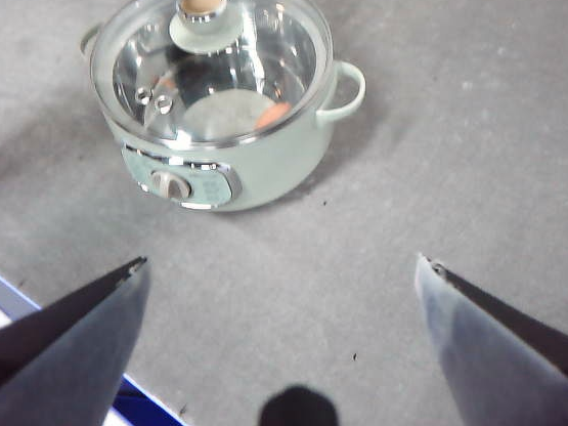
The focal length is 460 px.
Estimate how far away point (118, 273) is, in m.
0.114
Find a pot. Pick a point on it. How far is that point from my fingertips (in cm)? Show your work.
Where the fingertips would meet: pixel (292, 268), depth ~ 13.4 cm
Pot: pixel (265, 166), depth ~ 43.9 cm
Ahead = object depth - fingertip depth = 43.9 - 13.4 = 30.5 cm
Right of the fingertips ~ -2.6 cm
Down from the fingertips ~ -3.9 cm
Straight-line distance = sqrt(ahead**2 + right**2 + down**2) = sqrt(30.5**2 + (-2.6)**2 + (-3.9)**2) = 30.9 cm
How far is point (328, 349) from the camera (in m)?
0.436
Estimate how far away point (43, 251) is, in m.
0.498
